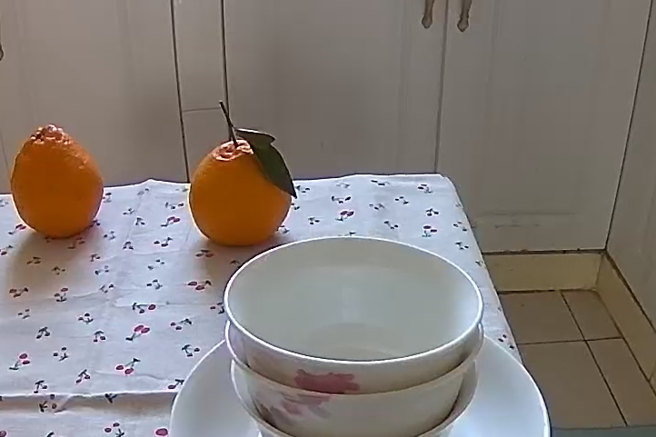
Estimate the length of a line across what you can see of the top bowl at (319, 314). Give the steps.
Real size: about 10.5 cm
Opposite edges: (227, 317), (482, 311)
Size in pixels = sqrt((482 - 227)^2 + (317 - 311)^2) = 255 px
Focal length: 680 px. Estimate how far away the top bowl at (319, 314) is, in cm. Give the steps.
Depth = focal length * real size / size in pixels = 680 * 10.5 / 255 = 28.0 cm
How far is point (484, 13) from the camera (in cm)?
108.1
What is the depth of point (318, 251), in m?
0.31
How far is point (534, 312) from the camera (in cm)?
139.8
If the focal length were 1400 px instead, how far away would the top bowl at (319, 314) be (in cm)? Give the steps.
Depth = focal length * real size / size in pixels = 1400 * 10.5 / 255 = 57.6 cm
